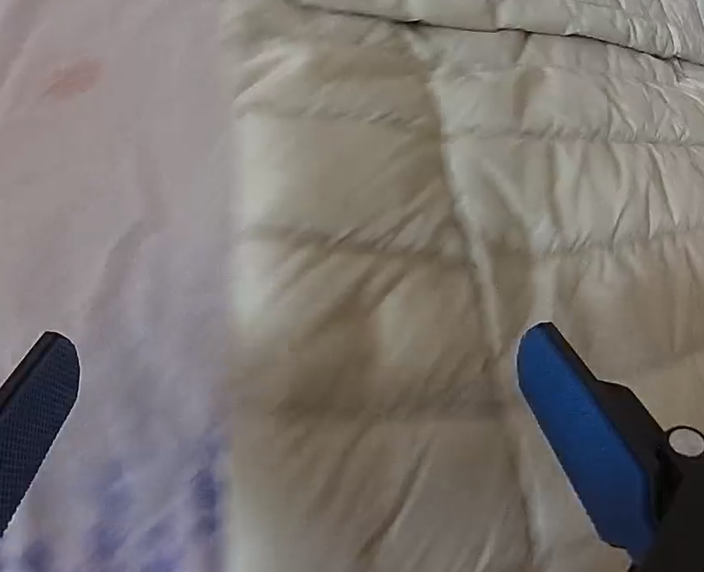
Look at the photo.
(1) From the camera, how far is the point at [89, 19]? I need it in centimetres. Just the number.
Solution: 17.9
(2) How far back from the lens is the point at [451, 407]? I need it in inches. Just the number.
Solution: 5.2
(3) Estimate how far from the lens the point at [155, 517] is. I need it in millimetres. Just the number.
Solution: 119
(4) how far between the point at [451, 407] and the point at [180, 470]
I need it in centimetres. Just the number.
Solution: 6.9
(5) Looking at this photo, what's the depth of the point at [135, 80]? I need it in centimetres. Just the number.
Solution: 17.2
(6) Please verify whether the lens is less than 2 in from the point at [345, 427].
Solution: No
